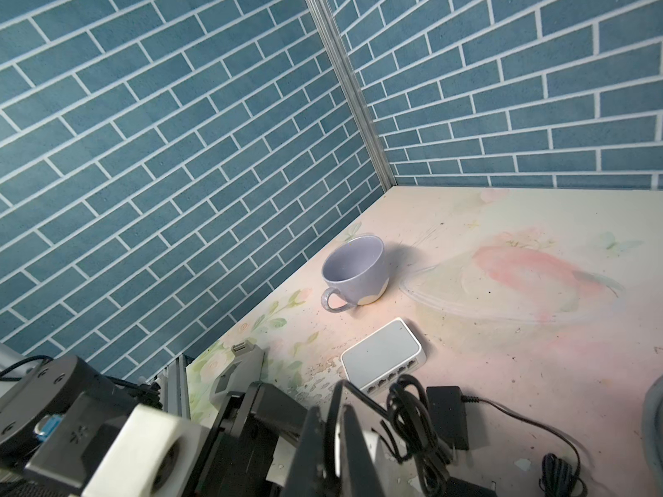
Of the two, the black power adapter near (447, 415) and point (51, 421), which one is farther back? The black power adapter near (447, 415)
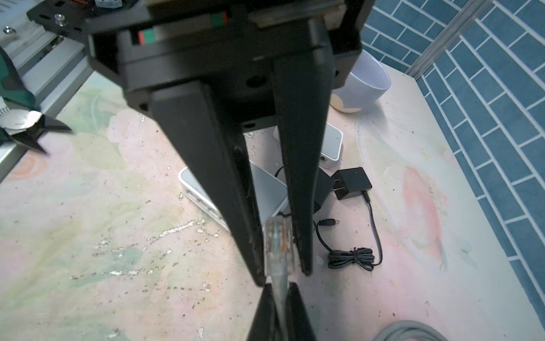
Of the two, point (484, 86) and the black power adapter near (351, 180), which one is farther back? Point (484, 86)
